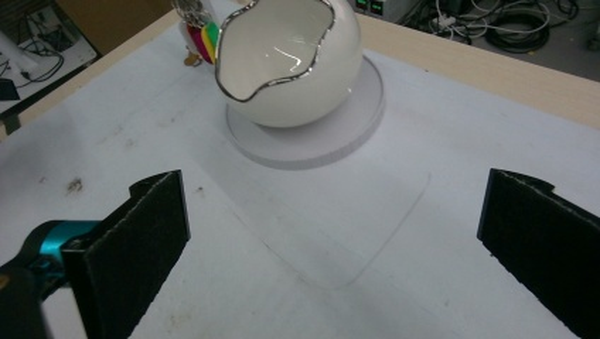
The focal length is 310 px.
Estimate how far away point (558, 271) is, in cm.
7.1
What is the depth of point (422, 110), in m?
0.293
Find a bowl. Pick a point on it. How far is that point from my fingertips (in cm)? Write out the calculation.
Where the fingertips would meet: pixel (324, 187), depth ≈ 11.2 cm
Bowl: pixel (286, 60), depth ≈ 32.7 cm
Forward = object depth - fingertip depth = 32.7 - 11.2 = 21.5 cm
Right of the fingertips ≈ -2.3 cm
Down from the fingertips ≈ -12.3 cm
Straight-line distance = √(forward² + right² + down²) = √(21.5² + (-2.3)² + (-12.3)²) = 24.9 cm
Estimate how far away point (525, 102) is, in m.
0.287
